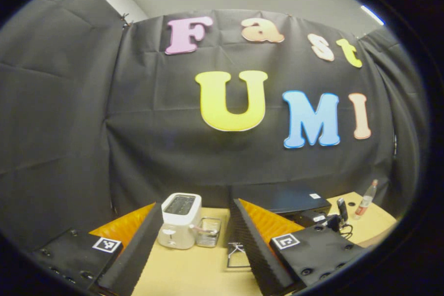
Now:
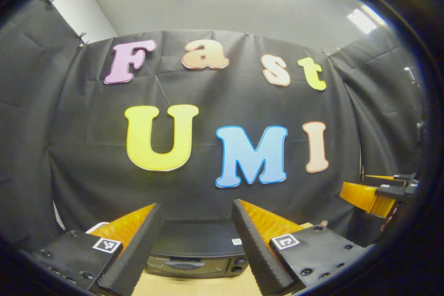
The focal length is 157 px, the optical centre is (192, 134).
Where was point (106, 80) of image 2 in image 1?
[168, 51]
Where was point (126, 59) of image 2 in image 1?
[186, 32]
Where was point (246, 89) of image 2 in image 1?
[301, 61]
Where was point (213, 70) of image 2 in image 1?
[272, 43]
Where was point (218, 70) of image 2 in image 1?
[277, 44]
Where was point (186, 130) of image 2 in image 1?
[259, 92]
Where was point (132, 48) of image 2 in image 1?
[189, 24]
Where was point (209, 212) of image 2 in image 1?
[278, 174]
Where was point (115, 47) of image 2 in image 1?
[170, 23]
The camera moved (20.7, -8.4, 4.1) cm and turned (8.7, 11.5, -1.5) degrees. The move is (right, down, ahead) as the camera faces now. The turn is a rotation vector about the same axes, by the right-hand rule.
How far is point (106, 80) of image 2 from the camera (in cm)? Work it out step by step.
Match in image 1: (168, 51)
Lens distortion: too large to triangulate
Depth by eye: about 78.6 cm
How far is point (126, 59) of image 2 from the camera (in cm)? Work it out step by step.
Match in image 1: (186, 32)
Lens distortion: too large to triangulate
Depth by eye: about 81.7 cm
